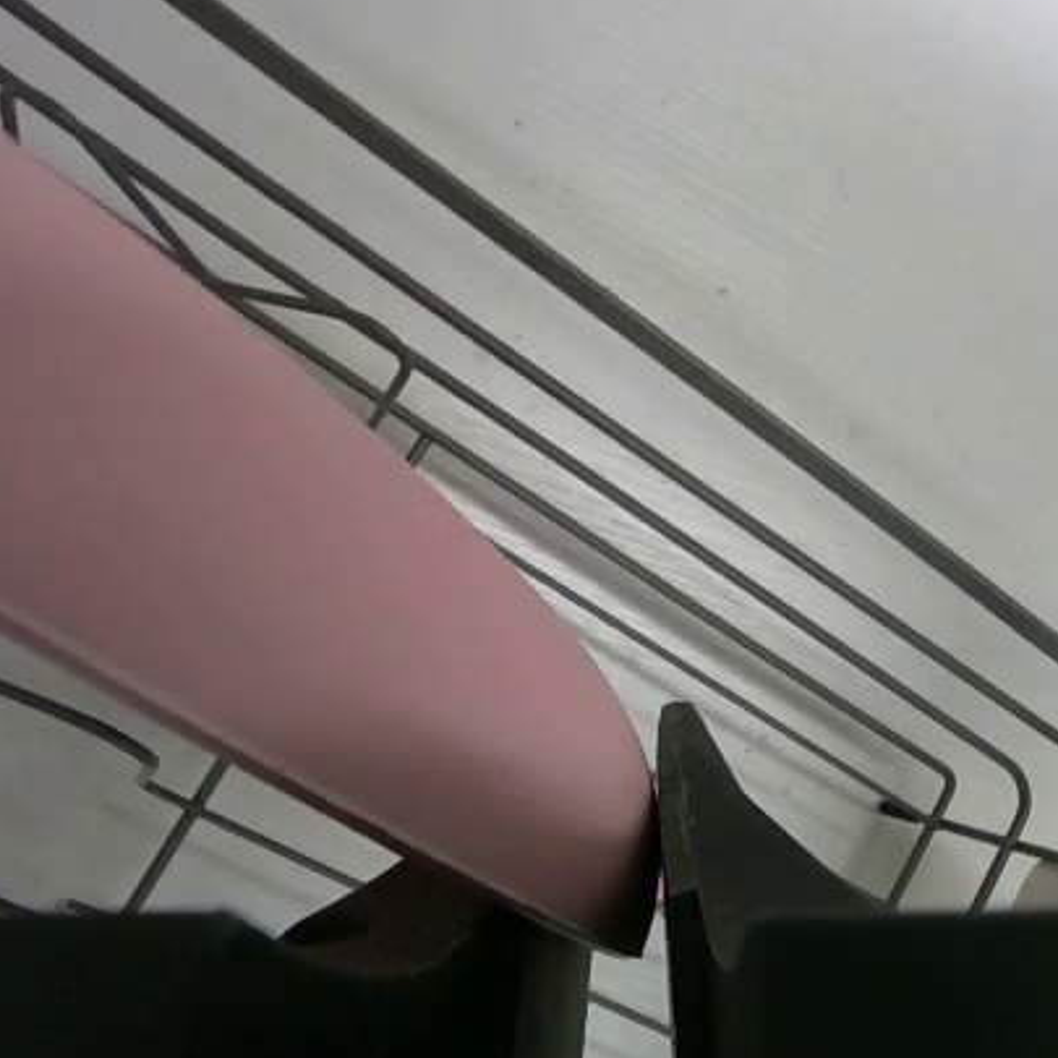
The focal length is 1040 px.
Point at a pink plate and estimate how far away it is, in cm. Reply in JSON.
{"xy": [66, 440], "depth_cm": 5.7}
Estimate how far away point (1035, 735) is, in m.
0.363
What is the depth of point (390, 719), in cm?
7.2
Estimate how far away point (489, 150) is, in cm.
28.8
